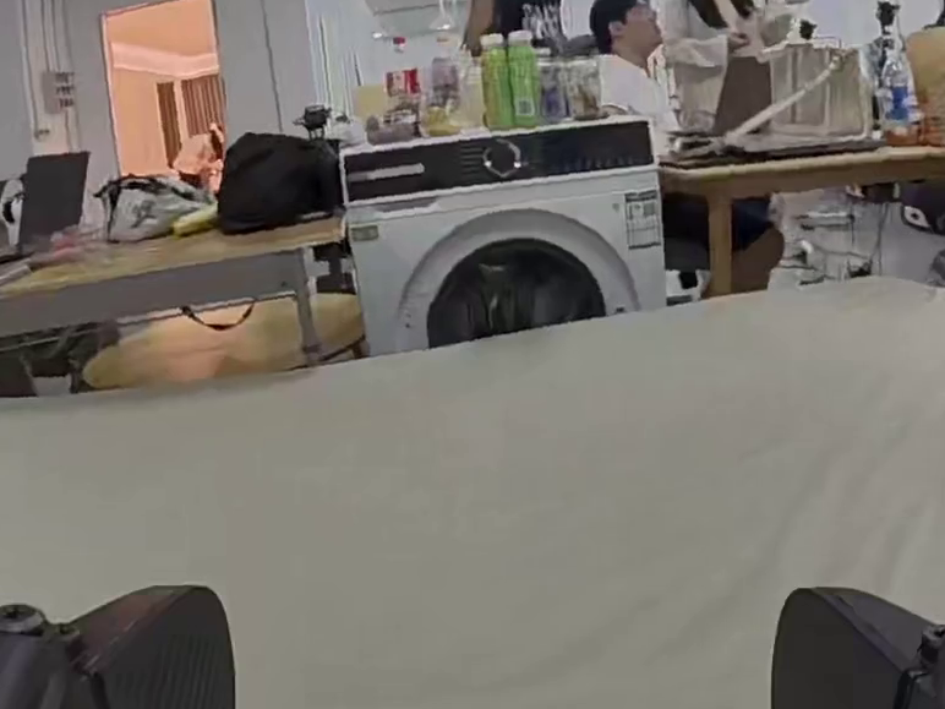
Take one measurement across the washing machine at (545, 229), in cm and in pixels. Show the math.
Physical span ~ 57.5 cm
Edges: (353, 251), (660, 216)
Span in the image = sqrt((660 - 353)**2 + (251 - 216)**2) = 309 px
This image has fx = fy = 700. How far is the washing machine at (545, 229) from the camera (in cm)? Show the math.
Depth = focal length * physical span / span in the image = 700 * 57.5 / 309 = 130.3 cm
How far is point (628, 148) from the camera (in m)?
1.259
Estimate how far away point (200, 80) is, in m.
6.021
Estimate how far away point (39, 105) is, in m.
5.016
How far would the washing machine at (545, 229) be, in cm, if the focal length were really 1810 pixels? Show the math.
Depth = focal length * physical span / span in the image = 1810 * 57.5 / 309 = 336.8 cm
